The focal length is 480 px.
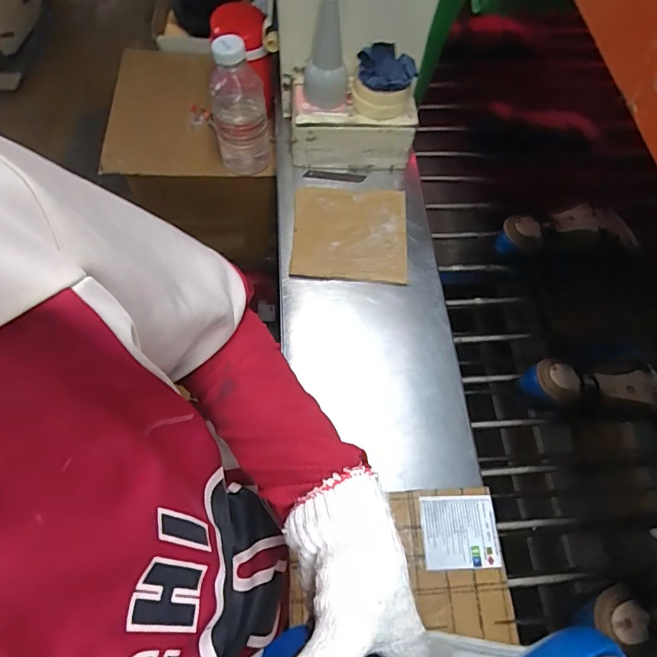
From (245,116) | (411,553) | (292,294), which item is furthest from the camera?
(245,116)

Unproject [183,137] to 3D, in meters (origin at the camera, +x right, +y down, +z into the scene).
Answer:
(-0.307, -0.404, 1.003)

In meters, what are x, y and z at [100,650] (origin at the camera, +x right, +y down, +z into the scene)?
(-0.091, 0.128, 0.192)

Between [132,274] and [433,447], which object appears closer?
[132,274]

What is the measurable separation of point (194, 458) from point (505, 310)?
3.243ft

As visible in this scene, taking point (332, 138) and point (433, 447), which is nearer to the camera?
point (433, 447)

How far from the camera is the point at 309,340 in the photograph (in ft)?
2.170

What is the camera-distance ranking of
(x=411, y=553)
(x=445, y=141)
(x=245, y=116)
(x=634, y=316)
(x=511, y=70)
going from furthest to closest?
(x=634, y=316) → (x=511, y=70) → (x=445, y=141) → (x=245, y=116) → (x=411, y=553)

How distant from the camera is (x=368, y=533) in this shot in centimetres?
26.0

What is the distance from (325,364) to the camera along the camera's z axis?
650mm

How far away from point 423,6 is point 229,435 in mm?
691

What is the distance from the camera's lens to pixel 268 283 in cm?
129.8

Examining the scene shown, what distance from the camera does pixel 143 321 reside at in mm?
236

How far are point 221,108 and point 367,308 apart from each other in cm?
45.1

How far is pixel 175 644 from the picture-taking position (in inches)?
9.09

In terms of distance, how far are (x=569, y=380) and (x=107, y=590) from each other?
59.0cm

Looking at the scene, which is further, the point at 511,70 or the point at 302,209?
the point at 511,70

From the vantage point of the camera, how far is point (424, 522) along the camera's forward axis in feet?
1.799

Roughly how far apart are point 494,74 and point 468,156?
0.889 ft

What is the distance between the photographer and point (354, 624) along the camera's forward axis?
0.234m

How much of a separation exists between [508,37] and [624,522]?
98.5 centimetres

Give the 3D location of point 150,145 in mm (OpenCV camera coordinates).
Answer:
(-415, -426, 1105)

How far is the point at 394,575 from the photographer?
0.253m
